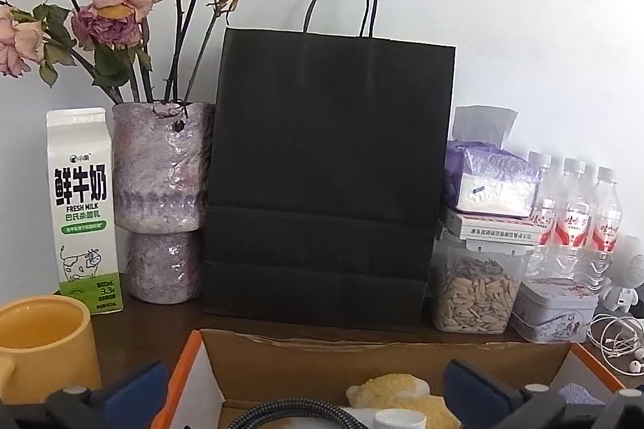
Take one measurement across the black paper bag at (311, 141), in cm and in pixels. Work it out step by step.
True size ≈ 24.8 cm
Edges: (214, 131), (443, 156)
Size in pixels = √((443 − 214)² + (156 − 131)²) = 230 px
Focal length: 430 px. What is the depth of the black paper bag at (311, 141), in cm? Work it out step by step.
Depth = focal length × true size ÷ size in pixels = 430 × 24.8 ÷ 230 = 46.4 cm
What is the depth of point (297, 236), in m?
0.479
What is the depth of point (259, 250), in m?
0.486
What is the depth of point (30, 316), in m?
0.315
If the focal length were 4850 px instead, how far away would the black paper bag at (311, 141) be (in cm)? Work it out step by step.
Depth = focal length × true size ÷ size in pixels = 4850 × 24.8 ÷ 230 = 523.0 cm
